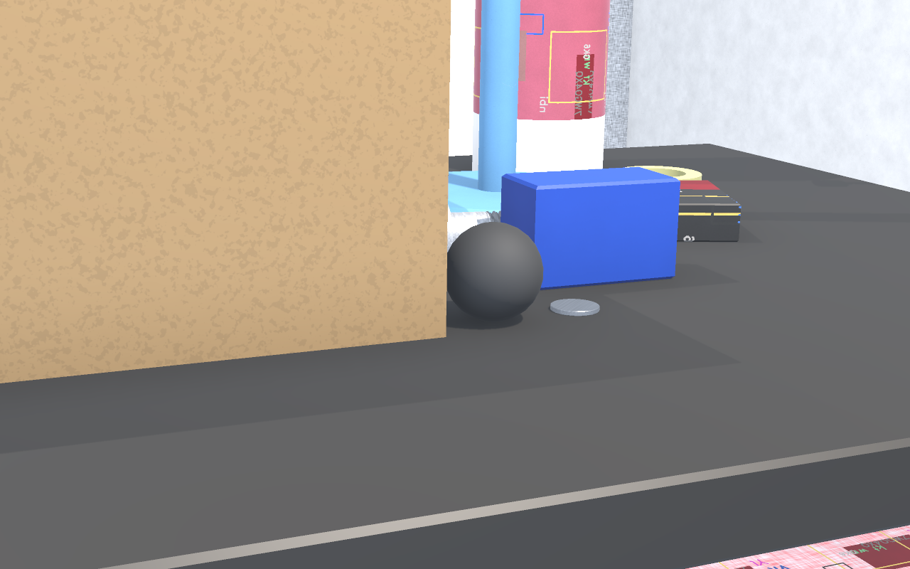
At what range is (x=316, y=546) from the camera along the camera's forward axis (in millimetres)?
337

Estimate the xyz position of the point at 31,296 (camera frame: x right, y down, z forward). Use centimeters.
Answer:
(-14.2, 0.4, 44.6)

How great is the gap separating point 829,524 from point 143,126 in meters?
0.26

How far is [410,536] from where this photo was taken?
0.35m

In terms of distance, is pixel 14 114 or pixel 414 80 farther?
pixel 414 80

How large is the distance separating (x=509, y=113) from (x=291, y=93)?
0.921 ft

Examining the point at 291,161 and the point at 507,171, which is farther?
the point at 507,171

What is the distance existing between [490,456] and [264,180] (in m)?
0.14

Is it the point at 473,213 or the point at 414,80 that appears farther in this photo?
the point at 473,213

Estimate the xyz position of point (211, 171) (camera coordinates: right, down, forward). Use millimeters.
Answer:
(-84, -39, 460)

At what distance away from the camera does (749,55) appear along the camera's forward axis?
3.97m

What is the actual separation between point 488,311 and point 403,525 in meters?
0.18

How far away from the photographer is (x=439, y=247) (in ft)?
1.65

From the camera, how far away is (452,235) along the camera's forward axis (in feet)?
1.99

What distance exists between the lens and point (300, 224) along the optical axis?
478mm

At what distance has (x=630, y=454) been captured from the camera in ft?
1.29

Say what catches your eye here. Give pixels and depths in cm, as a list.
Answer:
- coin (574,307): 54.9 cm

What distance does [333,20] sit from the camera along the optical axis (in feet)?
1.52
